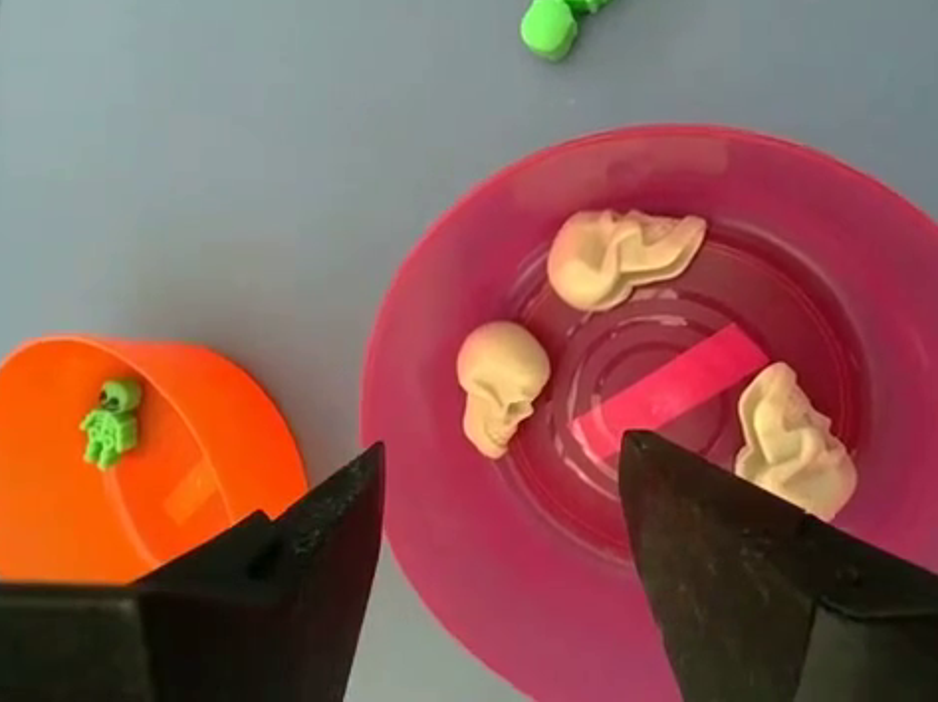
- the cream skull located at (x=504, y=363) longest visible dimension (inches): 1.2
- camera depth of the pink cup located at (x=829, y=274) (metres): 0.132
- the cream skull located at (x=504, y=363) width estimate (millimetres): 20
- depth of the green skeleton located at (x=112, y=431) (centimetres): 22.8
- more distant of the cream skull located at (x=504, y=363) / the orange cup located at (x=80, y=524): orange cup
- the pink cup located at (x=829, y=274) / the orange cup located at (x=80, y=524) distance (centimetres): 25.1
